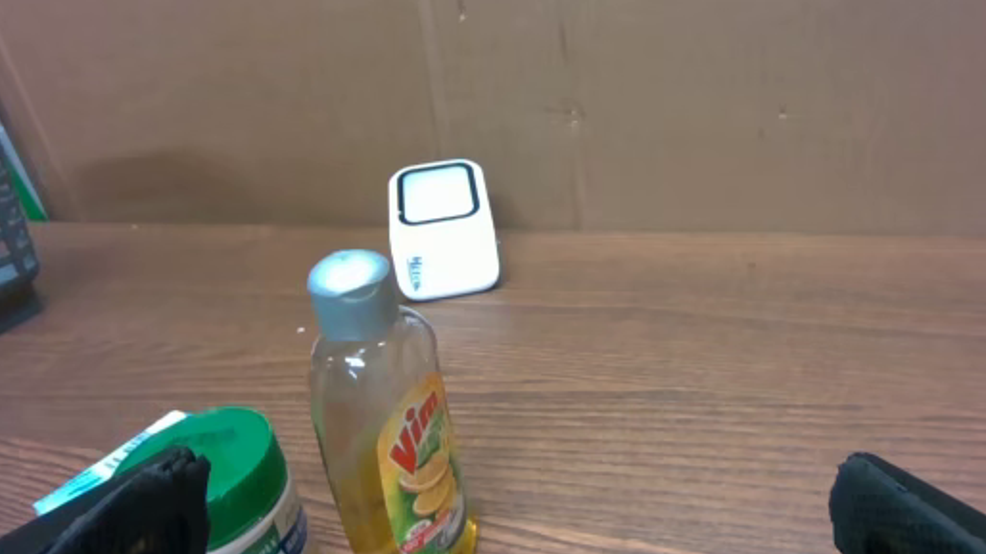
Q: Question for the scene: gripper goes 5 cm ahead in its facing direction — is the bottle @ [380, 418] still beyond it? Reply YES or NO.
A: YES
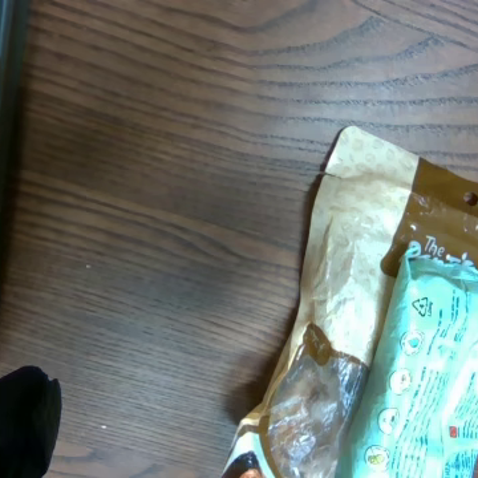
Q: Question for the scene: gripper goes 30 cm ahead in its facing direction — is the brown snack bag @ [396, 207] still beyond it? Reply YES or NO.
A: NO
